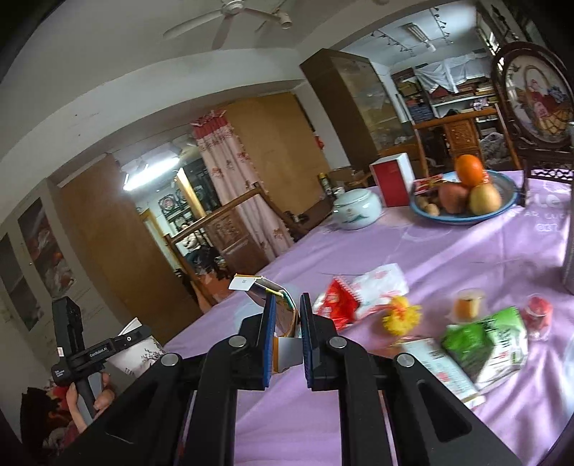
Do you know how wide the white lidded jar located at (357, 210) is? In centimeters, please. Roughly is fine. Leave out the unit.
15
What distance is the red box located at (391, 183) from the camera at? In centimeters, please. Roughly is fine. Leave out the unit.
57
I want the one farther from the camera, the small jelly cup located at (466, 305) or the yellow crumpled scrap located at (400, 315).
yellow crumpled scrap
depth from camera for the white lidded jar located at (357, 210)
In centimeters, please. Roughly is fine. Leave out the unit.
55
